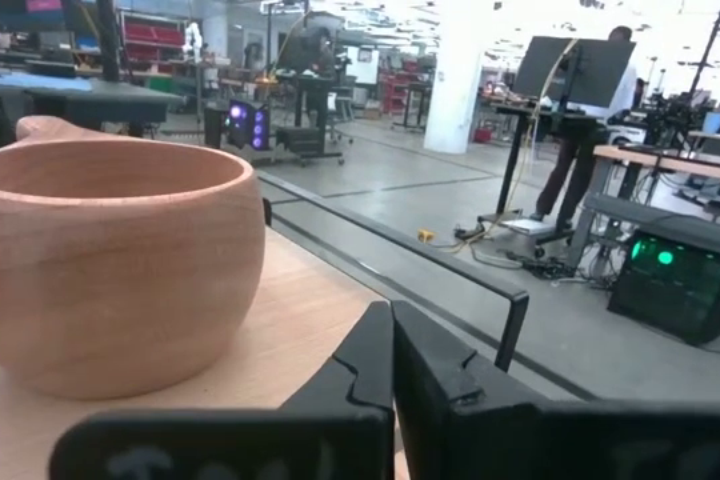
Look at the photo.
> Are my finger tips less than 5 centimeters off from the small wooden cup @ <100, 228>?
No
